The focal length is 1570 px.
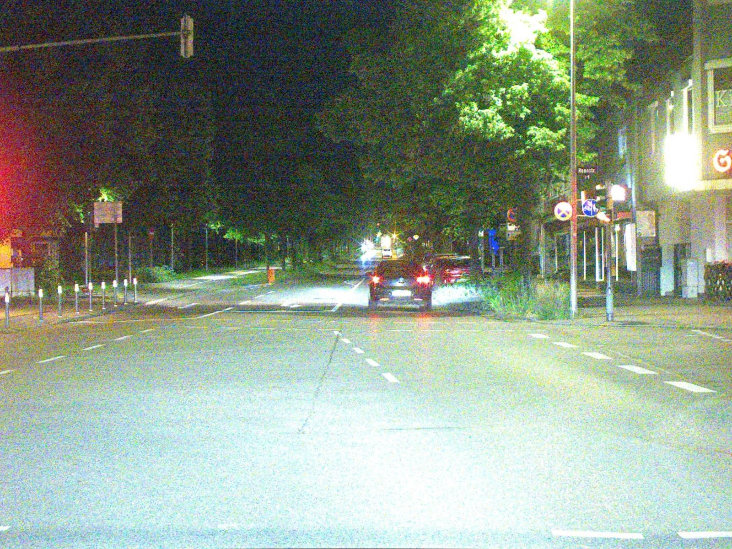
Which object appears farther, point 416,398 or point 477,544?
point 416,398

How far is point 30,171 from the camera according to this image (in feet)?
186

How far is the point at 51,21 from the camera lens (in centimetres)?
5831

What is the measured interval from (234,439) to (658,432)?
148 inches

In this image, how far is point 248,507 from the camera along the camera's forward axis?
369 inches

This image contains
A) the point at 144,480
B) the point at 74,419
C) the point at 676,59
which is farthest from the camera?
the point at 676,59

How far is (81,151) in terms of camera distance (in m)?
58.9

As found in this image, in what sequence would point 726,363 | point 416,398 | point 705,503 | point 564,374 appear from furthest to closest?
1. point 726,363
2. point 564,374
3. point 416,398
4. point 705,503

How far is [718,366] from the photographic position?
21808mm

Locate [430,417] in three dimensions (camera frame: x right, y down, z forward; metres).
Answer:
(0.60, 1.32, 14.64)

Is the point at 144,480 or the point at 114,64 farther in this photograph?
the point at 114,64

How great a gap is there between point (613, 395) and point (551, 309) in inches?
764

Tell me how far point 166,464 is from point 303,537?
9.99 ft

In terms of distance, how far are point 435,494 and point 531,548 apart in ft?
6.10

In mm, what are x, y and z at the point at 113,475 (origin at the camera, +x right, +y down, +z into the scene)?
(-1722, 1359, 10656)

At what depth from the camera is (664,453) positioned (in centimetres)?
1222

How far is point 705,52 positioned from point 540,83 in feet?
29.3

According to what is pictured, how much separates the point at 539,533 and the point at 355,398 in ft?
26.8

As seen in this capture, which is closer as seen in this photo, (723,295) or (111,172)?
(723,295)

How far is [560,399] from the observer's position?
16.8 m

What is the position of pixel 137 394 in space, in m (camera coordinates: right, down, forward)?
(-2.44, 1.27, 16.69)

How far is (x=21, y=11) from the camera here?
5692cm

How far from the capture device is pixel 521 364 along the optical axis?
22366 millimetres
